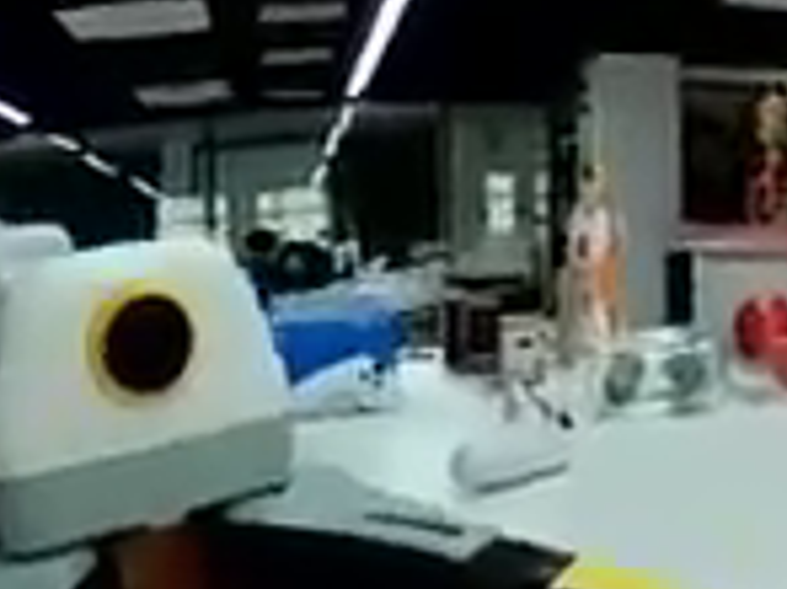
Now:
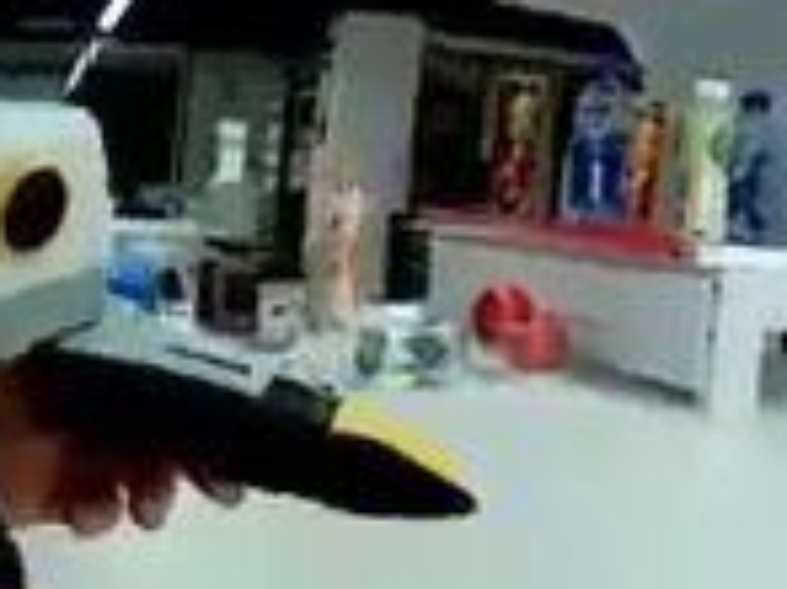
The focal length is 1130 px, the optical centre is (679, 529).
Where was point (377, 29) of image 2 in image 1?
[631, 68]
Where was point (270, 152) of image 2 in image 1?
[539, 202]
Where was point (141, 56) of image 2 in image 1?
[397, 116]
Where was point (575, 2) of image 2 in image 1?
out of view
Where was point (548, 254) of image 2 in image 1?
out of view
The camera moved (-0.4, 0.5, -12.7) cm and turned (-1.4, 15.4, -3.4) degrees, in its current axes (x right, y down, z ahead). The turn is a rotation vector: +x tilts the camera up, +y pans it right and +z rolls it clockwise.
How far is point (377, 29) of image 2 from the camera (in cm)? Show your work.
Same point in image 1: (631, 68)
Lens distortion: too large to triangulate
Estimated depth: about 612.6 cm
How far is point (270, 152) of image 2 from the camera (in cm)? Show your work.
Same point in image 1: (539, 202)
Lens distortion: too large to triangulate
Estimated depth: about 623.0 cm
